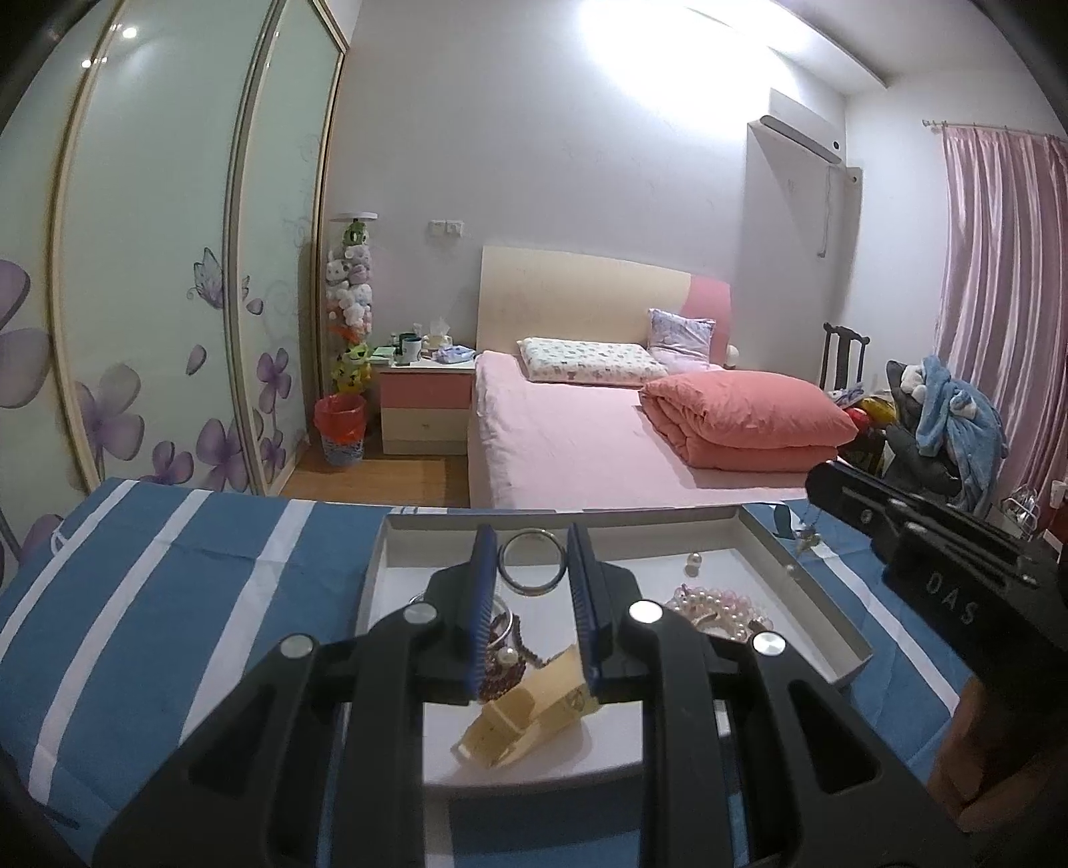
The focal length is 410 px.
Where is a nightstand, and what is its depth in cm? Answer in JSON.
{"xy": [424, 399], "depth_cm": 186.0}
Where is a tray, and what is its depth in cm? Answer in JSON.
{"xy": [747, 561], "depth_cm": 32.4}
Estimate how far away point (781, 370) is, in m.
2.50
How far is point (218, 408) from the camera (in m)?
1.07
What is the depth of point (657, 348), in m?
2.10
